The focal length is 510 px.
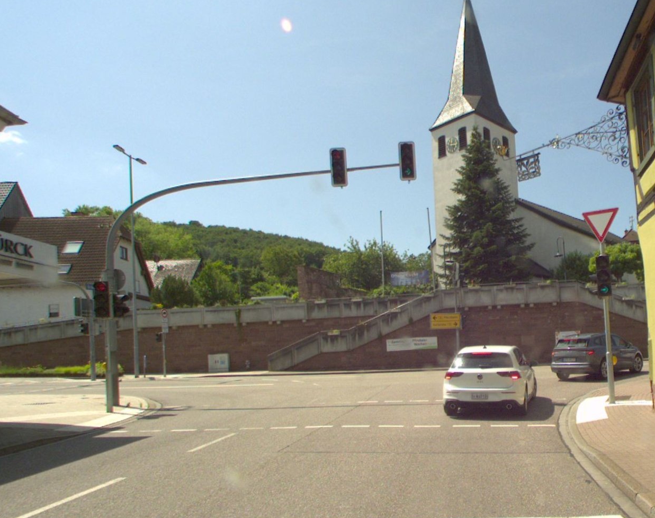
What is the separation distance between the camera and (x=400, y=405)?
12337mm

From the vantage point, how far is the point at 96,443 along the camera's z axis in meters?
9.95

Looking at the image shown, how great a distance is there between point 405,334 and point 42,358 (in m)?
26.7

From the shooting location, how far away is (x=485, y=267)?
37540 millimetres

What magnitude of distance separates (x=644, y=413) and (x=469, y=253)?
3224 centimetres

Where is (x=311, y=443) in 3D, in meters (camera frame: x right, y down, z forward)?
(-0.24, 2.85, 8.14)

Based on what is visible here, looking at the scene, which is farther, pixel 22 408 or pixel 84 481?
pixel 22 408

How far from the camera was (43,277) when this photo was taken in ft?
43.4

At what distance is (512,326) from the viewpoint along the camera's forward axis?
108 ft

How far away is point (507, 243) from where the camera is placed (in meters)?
39.9

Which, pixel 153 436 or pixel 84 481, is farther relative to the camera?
pixel 153 436

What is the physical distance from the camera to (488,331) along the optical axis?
3317 centimetres

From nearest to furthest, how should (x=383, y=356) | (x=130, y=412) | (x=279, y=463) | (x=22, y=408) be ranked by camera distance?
(x=279, y=463), (x=130, y=412), (x=22, y=408), (x=383, y=356)

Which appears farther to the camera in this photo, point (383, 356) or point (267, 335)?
point (267, 335)

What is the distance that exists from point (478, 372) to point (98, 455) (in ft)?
21.2

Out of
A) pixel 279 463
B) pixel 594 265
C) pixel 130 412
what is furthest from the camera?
pixel 594 265

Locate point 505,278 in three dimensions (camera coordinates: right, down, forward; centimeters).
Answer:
(1361, 125, 3777)

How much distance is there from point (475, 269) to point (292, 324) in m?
14.4

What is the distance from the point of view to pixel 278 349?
1573 inches

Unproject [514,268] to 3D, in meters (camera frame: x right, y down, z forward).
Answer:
(14.40, 0.46, 37.90)

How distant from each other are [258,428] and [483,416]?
439 centimetres

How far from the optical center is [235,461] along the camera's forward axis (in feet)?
23.7

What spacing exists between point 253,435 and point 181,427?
2.51 meters
